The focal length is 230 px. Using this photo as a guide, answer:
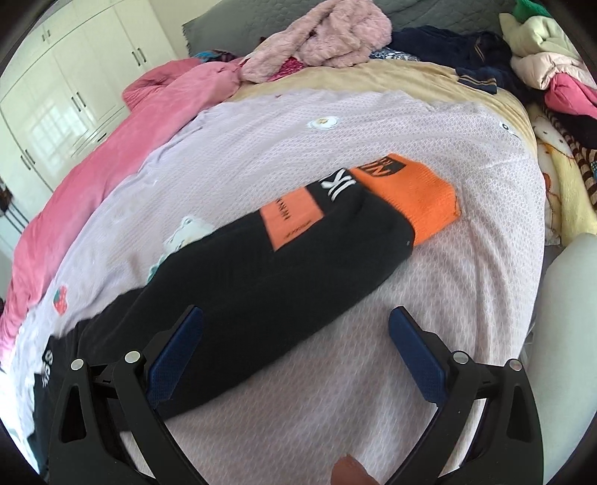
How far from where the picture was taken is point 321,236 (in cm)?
13.9

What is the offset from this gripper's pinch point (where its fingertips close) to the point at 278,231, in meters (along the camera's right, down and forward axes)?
(-0.014, -0.046, 0.036)

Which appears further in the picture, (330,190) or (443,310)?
(330,190)

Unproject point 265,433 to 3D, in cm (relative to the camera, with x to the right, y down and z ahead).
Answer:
(-1.5, 9.3, 8.4)

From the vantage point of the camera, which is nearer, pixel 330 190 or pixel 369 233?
pixel 369 233

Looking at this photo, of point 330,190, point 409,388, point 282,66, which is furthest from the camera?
point 282,66

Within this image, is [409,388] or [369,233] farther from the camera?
[369,233]

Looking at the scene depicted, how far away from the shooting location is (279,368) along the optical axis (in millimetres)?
108

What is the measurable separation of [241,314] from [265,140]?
21.0 centimetres

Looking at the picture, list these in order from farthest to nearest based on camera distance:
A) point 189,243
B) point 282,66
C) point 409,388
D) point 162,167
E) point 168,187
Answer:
point 282,66 > point 162,167 > point 168,187 > point 189,243 > point 409,388

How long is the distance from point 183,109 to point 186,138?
0.13 m

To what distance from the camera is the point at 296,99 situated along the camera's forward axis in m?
0.32

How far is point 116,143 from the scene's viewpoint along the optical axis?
1.108 ft

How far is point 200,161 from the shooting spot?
0.28m

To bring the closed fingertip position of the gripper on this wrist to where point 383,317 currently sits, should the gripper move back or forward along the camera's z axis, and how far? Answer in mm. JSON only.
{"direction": "back", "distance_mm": 20}

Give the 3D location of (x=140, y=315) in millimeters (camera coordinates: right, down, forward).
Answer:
(-126, 57, 147)

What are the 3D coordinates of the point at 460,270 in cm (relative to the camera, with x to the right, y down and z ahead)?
(9.3, 1.5, 10.5)

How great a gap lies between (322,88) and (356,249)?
15.32 inches

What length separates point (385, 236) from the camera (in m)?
0.12

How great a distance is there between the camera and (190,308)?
3.93 inches

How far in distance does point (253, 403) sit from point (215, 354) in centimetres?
3.6

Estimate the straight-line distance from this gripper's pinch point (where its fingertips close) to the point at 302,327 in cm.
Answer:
1.6

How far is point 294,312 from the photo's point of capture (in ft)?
0.39

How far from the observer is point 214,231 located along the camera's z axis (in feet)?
0.60

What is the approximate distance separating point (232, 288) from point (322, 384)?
0.267ft

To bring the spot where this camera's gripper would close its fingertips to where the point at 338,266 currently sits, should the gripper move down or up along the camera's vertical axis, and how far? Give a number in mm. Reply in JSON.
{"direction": "up", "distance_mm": 25}

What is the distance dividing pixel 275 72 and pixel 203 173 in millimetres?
547
